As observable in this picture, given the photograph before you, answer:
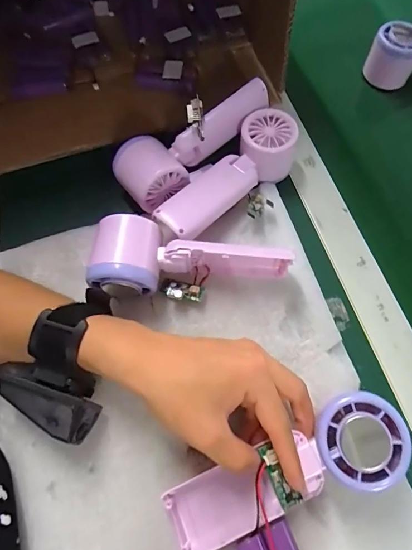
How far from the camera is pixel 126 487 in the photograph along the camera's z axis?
0.288 meters

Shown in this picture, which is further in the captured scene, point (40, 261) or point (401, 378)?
point (40, 261)

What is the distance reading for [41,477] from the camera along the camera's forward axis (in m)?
0.288

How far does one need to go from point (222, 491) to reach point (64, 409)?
123 mm

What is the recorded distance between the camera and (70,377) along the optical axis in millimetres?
278

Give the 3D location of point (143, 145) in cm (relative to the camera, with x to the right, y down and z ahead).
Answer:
(-5.7, -12.1, 34.1)

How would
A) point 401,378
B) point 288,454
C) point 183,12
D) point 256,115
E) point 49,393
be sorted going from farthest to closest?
point 183,12 > point 256,115 > point 401,378 > point 49,393 > point 288,454

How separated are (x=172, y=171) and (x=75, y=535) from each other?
10.96 inches

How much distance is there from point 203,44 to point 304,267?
32.0 centimetres

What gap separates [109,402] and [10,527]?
0.088 m

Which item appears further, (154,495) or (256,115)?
(256,115)

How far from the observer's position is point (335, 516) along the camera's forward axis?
0.271 metres

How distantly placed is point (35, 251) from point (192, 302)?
0.517 ft

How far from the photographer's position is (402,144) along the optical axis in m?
0.489

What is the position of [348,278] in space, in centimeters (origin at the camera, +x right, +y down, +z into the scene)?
(13.4, 0.2, 34.5)

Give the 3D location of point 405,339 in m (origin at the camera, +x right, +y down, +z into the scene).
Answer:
(0.172, 0.054, 0.320)

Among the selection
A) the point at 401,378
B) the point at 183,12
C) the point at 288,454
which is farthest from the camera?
the point at 183,12

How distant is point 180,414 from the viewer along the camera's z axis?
24.1 centimetres

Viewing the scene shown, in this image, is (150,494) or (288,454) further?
(150,494)

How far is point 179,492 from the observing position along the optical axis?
0.925 feet

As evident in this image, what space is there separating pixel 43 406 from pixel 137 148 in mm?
221

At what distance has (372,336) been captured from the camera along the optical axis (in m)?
0.325

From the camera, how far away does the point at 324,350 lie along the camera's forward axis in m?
0.313
